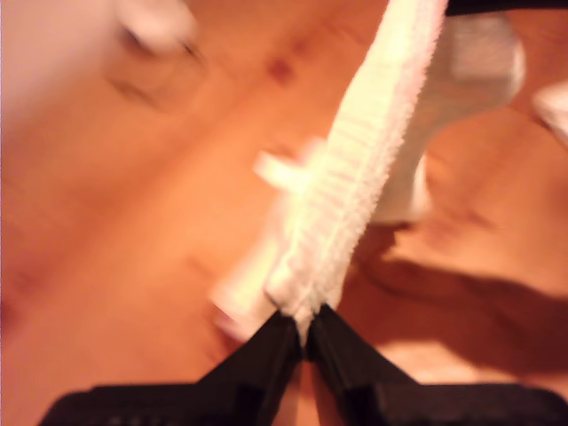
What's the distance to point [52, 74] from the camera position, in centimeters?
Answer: 48.9 centimeters.
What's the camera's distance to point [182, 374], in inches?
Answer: 13.6 inches.
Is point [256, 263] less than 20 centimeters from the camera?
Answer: No.
